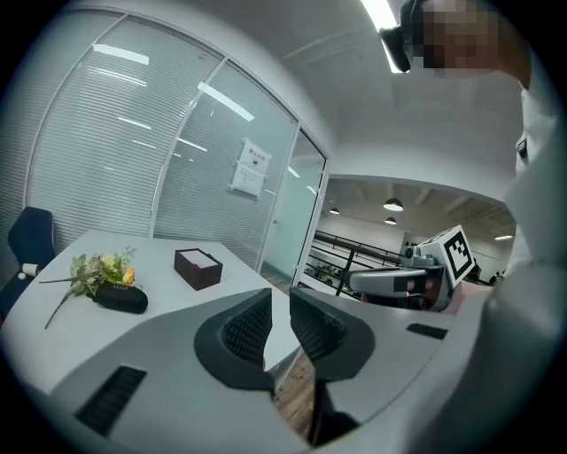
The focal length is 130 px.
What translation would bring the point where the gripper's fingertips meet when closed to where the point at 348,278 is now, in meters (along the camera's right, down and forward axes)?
(0.082, 0.022, 0.054)

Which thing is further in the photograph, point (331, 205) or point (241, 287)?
point (331, 205)

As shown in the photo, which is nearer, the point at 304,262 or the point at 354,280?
the point at 354,280

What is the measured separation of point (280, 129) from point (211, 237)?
1.375 meters

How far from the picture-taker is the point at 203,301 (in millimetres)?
405

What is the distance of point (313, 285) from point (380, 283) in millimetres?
2588

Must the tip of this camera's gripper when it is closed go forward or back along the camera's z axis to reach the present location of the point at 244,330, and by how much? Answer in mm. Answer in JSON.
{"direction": "back", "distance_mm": 43}

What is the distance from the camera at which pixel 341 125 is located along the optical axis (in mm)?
2437

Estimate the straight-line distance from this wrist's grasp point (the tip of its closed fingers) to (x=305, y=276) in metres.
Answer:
2.728

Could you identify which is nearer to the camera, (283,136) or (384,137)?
(283,136)

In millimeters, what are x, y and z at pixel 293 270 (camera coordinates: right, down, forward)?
(203, 861, 2408)

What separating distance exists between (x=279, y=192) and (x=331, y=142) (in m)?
1.724

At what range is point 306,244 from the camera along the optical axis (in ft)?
7.776

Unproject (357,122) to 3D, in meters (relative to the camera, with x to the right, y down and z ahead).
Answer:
(1.571, -2.130, 2.200)

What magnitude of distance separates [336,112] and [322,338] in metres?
3.417

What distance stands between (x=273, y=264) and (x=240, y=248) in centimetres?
86.9

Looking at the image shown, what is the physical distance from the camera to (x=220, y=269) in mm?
542

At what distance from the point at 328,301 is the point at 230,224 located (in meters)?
1.246

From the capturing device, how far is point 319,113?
182.1cm

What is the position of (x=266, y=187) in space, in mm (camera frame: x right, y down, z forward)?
(-181, -398, 1427)

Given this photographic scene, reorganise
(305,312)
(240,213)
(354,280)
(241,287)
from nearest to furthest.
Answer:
1. (305,312)
2. (354,280)
3. (241,287)
4. (240,213)

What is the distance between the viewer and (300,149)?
1878mm

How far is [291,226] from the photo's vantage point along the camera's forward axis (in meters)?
2.113

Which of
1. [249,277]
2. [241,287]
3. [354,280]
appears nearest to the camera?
[354,280]

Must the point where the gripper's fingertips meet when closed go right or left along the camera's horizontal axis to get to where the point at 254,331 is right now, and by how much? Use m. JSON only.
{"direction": "left", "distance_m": 0.027}

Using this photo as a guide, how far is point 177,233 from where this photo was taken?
869 millimetres
